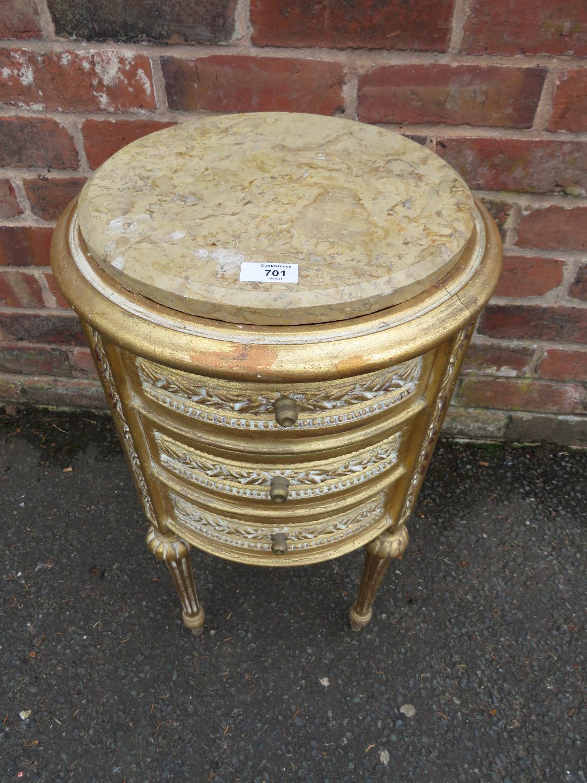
What is the true length of the drawer @ (x=264, y=397), not its size in pixels? Answer in a sentence. That's around 24.4 cm.
Sanity check: how long is the beige marble slab really? Tell me briefly. Around 36.0 cm long.
From end to end, how long is the brick @ (x=450, y=96)? Tell me briefly. Looks like 22.8 cm.
